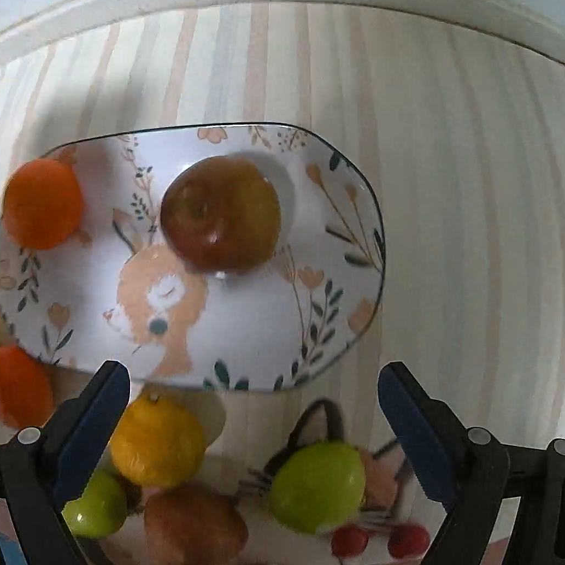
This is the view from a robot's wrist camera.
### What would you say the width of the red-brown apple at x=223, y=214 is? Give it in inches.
2.4

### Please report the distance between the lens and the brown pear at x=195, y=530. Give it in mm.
148

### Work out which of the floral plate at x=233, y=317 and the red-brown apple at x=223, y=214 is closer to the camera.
red-brown apple

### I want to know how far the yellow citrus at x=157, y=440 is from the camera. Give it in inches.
6.3

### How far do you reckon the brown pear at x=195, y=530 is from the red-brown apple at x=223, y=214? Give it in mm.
174

